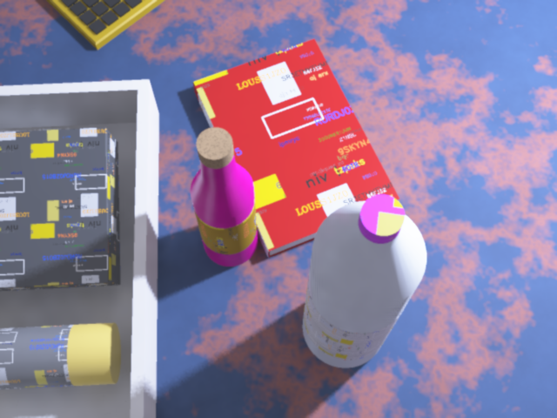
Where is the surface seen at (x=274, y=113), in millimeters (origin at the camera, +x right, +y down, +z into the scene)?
(-5, -111, 860)

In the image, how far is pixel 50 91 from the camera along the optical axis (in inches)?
31.85

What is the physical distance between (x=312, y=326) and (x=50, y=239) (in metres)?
0.278

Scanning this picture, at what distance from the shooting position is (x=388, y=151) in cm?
86.6

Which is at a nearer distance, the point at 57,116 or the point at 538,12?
the point at 57,116

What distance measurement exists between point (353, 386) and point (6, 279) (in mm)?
367

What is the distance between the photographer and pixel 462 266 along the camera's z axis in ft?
2.661

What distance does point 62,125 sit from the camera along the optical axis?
2.868ft

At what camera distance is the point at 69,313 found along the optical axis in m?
0.787

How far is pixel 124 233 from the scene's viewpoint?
82.2cm

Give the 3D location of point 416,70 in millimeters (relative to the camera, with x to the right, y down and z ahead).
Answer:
(169, -169, 909)

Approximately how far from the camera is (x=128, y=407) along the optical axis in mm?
749

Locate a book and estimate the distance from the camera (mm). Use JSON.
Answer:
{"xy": [293, 142], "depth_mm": 846}

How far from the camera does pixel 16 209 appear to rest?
0.748 meters

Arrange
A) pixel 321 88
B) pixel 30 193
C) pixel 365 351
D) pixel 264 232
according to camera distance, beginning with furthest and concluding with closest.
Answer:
pixel 321 88 > pixel 264 232 > pixel 30 193 > pixel 365 351

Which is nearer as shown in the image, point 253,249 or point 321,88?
point 253,249

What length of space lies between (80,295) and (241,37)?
375 mm

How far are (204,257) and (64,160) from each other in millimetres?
181
